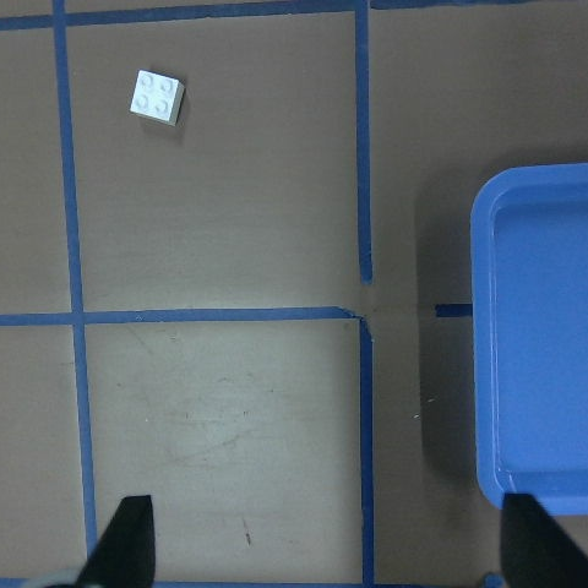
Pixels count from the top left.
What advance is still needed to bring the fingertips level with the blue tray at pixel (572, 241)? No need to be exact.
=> The blue tray at pixel (572, 241) is 12 in ahead.
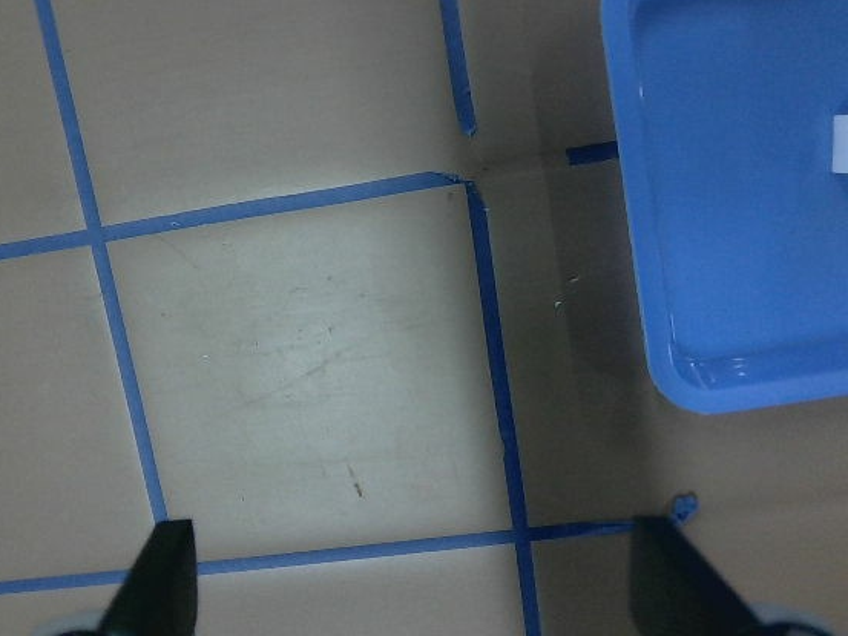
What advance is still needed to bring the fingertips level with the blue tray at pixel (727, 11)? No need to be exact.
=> The blue tray at pixel (727, 11) is 10 in ahead.
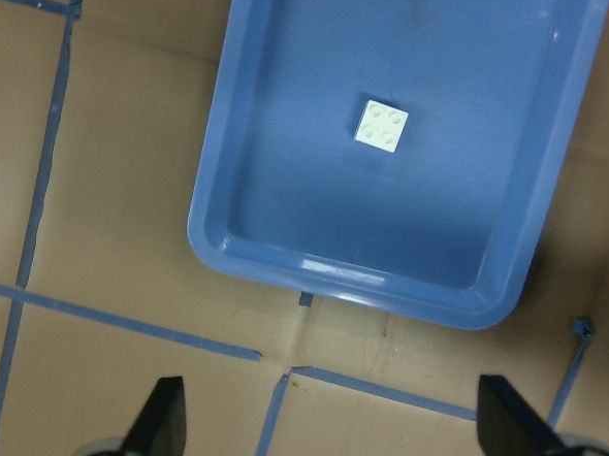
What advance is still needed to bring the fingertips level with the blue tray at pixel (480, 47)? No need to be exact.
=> The blue tray at pixel (480, 47) is 9 in ahead.
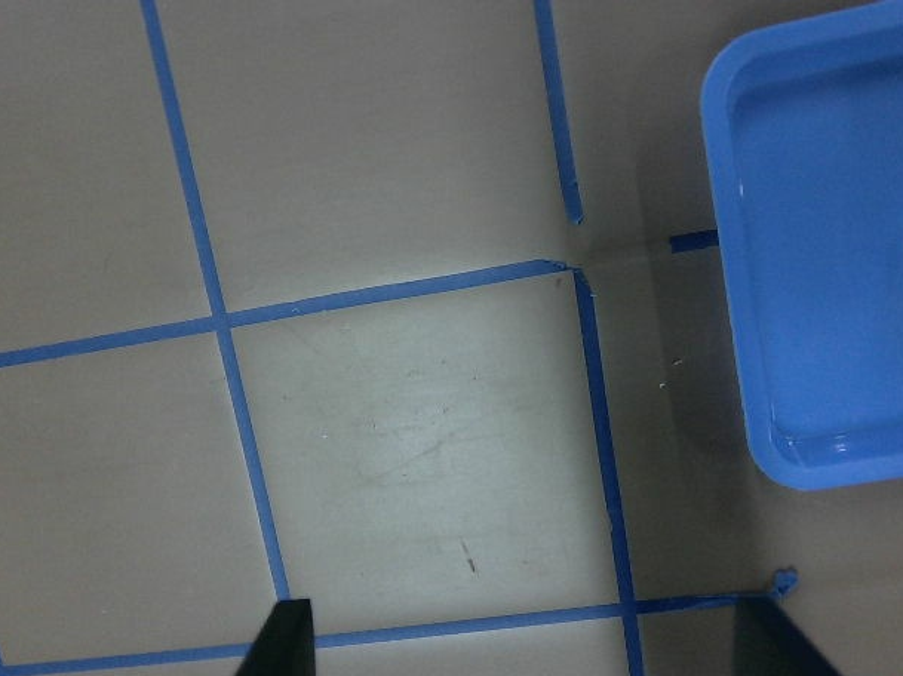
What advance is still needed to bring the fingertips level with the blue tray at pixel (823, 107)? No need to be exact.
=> The blue tray at pixel (823, 107) is 10 in ahead.
